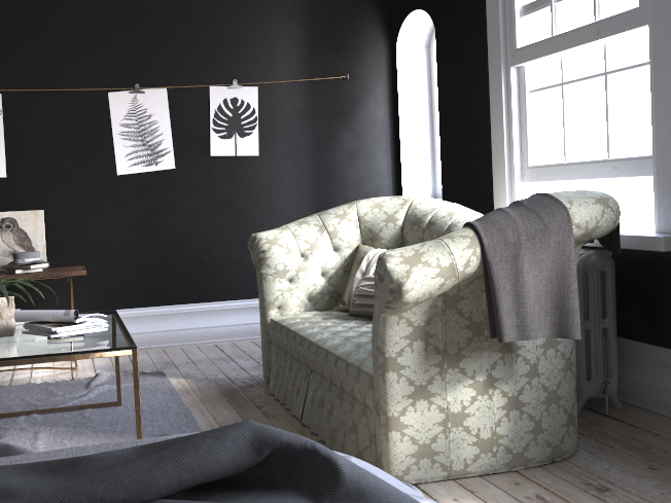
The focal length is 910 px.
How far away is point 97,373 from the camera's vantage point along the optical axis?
609cm

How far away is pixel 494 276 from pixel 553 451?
913 millimetres

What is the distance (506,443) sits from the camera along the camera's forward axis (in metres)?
3.75

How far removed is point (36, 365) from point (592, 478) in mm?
4487

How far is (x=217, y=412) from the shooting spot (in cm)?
501

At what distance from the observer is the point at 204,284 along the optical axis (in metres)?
7.47

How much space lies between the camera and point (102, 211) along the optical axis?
23.6 feet

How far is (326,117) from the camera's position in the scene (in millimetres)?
7710

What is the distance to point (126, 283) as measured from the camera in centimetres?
728

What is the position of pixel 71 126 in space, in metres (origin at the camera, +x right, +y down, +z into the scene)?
(-2.08, -0.99, 7.10)

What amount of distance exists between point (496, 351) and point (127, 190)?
433 cm

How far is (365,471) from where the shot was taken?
1.47m

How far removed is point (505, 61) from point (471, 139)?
875 millimetres

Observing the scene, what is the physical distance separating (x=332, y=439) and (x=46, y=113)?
13.5 ft

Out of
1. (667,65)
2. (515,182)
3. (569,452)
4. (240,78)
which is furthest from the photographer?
(240,78)

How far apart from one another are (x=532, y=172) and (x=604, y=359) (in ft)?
4.40

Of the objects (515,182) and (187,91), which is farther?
(187,91)

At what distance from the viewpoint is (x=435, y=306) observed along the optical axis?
359 cm

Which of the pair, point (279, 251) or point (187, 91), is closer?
point (279, 251)

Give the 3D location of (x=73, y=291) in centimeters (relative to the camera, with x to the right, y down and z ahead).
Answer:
(-207, 32, 716)

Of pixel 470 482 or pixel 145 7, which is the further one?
pixel 145 7

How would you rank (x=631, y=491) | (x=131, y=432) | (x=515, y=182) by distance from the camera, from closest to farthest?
1. (x=631, y=491)
2. (x=131, y=432)
3. (x=515, y=182)

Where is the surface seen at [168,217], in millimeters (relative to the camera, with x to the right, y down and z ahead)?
(-1357, -276, 7359)
